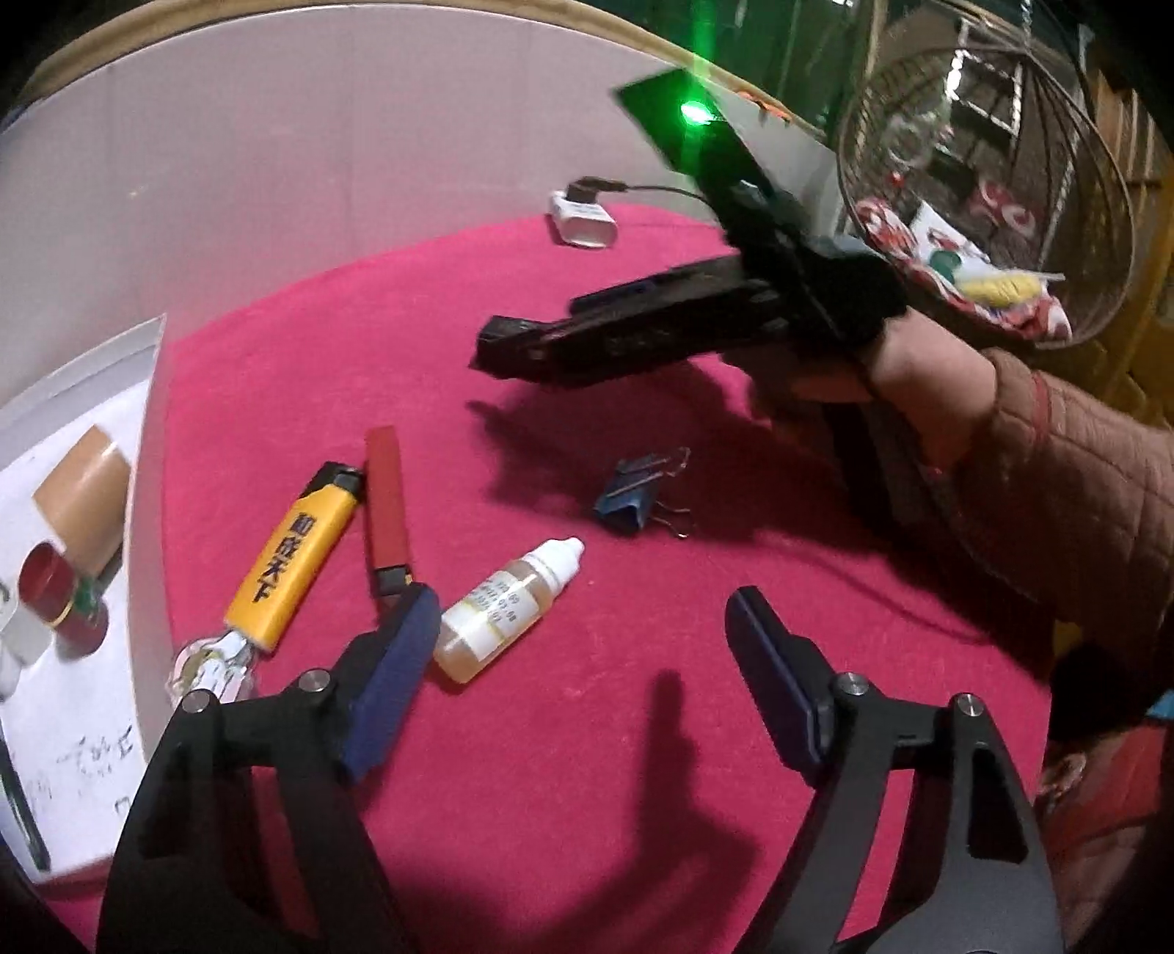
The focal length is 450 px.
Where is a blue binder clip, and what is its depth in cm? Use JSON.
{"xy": [625, 505], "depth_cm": 16.7}
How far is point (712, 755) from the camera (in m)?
0.119
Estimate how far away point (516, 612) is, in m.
0.129
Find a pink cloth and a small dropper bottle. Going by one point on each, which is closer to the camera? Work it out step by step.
Pink cloth: at (601, 796), depth ≈ 10.8 cm
Small dropper bottle: at (515, 597), depth ≈ 13.0 cm
Comparison: 10.8 < 13.0
Closer: pink cloth
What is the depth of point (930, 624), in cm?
15.6
